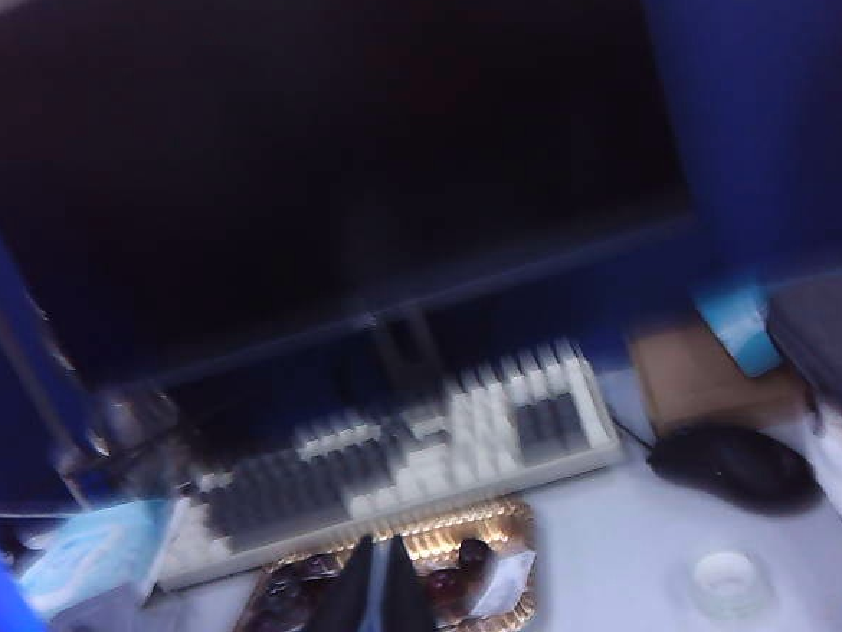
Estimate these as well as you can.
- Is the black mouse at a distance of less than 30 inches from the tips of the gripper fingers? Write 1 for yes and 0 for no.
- 1
